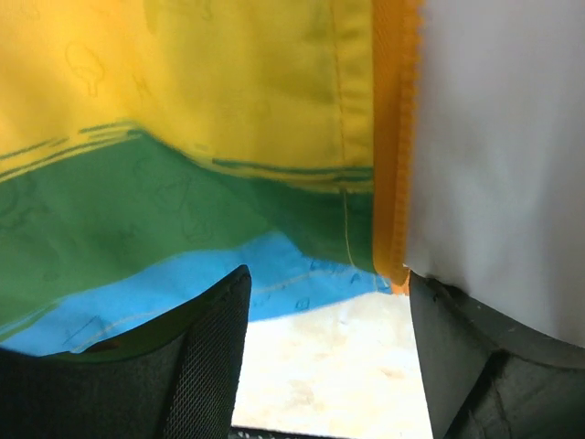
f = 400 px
1. Of the spot at pixel column 433, row 345 and the orange zipper strip seen at column 392, row 137, which sits deeper in the scene?
the orange zipper strip seen at column 392, row 137
2. The spot at pixel column 92, row 180 vs the spot at pixel column 193, row 273: is the first one farther from the camera?
no
3. Tell me if the spot at pixel column 397, row 224 is nearer to the camera than 30 cm.
yes
4. camera to the spot at pixel column 263, row 343 distance pls
about 19.8 cm
5. Calculate the distance from the orange zipper strip seen at column 392, row 137 to the spot at pixel column 92, row 180.
about 10.6 cm
6. How far into the scene is the spot at pixel column 127, row 251, counting from the camera?
about 16.1 cm
